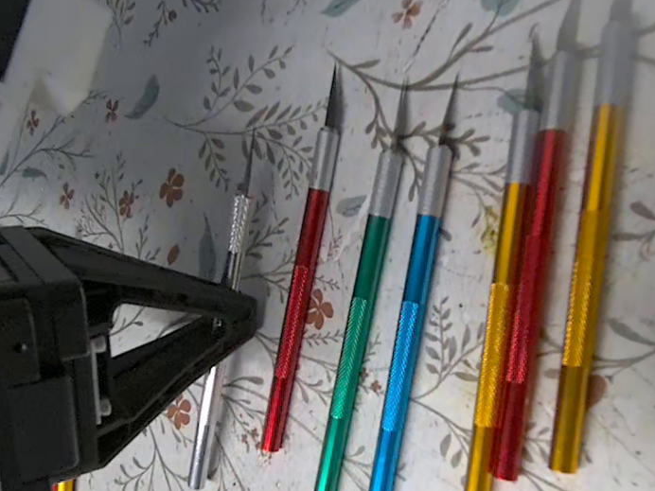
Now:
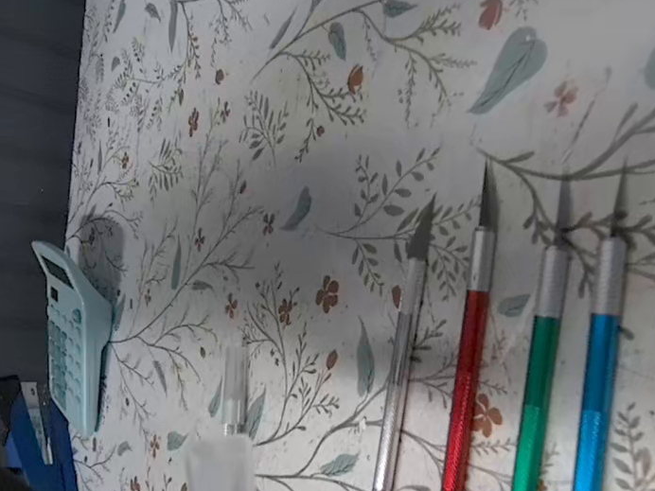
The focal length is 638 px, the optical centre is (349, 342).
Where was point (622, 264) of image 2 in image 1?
[447, 171]
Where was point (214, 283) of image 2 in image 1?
[48, 170]
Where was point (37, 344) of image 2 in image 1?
out of view
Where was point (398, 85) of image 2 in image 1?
out of view
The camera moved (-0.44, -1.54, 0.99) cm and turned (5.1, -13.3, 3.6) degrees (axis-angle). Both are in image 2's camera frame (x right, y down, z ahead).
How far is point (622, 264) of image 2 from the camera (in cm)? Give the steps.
Same point in image 1: (447, 171)
Lens distortion: small, but non-square pixels can throw off triangulation
Depth ~ 18.4 cm
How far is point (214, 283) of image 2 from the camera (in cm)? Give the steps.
Same point in image 1: (48, 170)
Lens distortion: small, but non-square pixels can throw off triangulation
Depth ~ 38.9 cm
